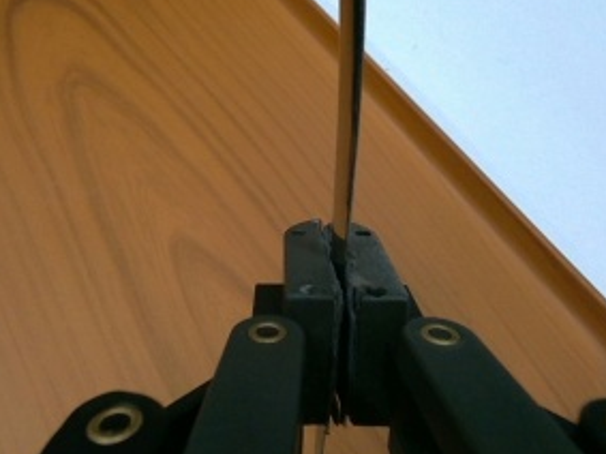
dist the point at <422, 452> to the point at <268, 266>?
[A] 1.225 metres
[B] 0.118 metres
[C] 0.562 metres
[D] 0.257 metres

B

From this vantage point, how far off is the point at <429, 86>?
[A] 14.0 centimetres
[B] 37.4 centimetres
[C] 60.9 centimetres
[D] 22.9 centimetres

D

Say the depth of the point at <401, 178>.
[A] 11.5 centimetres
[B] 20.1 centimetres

B

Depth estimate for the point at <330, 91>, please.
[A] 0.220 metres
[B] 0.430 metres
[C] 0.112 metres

A

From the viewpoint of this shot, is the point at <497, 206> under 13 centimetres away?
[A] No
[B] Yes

A

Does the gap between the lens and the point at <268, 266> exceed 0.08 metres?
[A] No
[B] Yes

B

